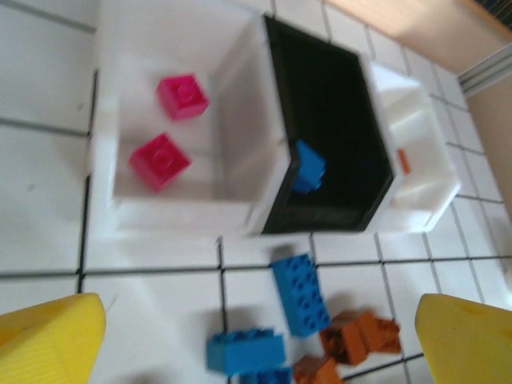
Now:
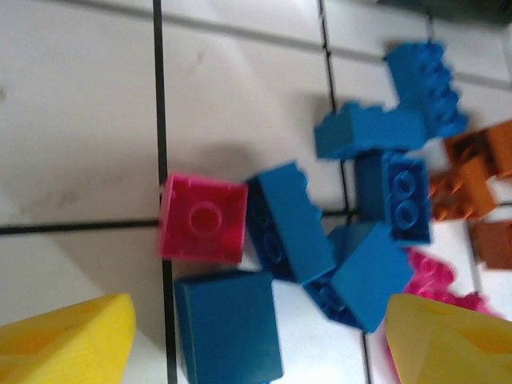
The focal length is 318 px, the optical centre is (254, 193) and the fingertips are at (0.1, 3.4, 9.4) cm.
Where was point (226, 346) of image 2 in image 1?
out of view
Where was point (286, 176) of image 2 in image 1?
out of view
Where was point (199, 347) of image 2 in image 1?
out of view
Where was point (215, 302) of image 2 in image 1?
out of view
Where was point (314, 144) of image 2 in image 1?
[204, 355]
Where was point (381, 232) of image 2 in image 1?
out of view
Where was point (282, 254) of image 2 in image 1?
out of view
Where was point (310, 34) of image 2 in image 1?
[207, 260]
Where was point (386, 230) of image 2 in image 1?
out of view
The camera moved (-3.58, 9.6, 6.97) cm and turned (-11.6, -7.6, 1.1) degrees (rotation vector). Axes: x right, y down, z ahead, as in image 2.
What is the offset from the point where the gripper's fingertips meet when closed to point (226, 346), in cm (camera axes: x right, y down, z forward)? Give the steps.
Same point in image 1: out of view, so can't triangulate
Depth by eye ≈ 10.8 cm
Right of the camera = (x - centre x) · depth / focal length = (226 - 254) · 10.8 / 318 = -1.0 cm
Down from the camera = (y - centre y) · depth / focal length = (346 - 193) · 10.8 / 318 = 5.2 cm
From the fingertips = (right, down, depth) - fingertips = (-1.0, 5.2, 10.8) - (0.1, 3.4, 9.4) = (-1.1, 1.8, 1.4) cm
Between the fingers? no
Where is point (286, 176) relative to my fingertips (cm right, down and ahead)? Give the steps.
Same point in image 1: out of view, so can't triangulate
Depth by eye ≈ 12.9 cm
Right of the camera = (x - centre x) · depth / focal length = (286 - 254) · 12.9 / 318 = 1.3 cm
Down from the camera = (y - centre y) · depth / focal length = (176 - 193) · 12.9 / 318 = -0.7 cm
From the fingertips = (right, down, depth) - fingertips = (1.3, -0.7, 12.9) - (0.1, 3.4, 9.4) = (1.2, -4.1, 3.5) cm
Between the fingers? no
